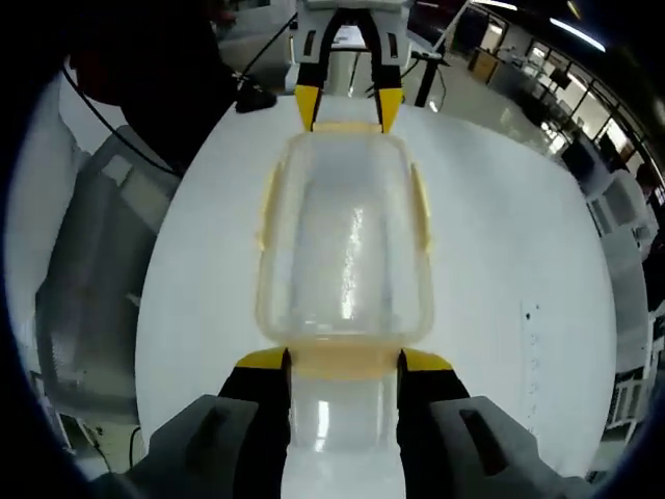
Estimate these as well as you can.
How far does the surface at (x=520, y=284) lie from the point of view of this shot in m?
Around 0.26m.
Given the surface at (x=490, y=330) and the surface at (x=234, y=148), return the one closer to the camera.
The surface at (x=490, y=330) sits closer.
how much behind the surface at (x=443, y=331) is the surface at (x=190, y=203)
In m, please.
Something like 0.05m.
